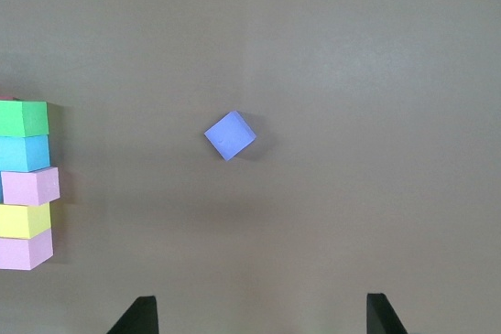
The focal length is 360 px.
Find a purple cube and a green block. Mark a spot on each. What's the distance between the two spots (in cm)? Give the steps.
Purple cube: at (37, 188), depth ≈ 61.4 cm
Green block: at (14, 119), depth ≈ 58.8 cm
Difference in the image plane ≈ 11.8 cm
Depth difference = 61.4 − 58.8 = 2.6 cm
Distance = √(difference in the image plane² + depth difference²) = √(11.8² + 2.6²) = 12.1 cm
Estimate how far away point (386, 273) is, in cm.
70.0
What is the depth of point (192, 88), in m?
0.634
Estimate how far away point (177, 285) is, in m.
0.716
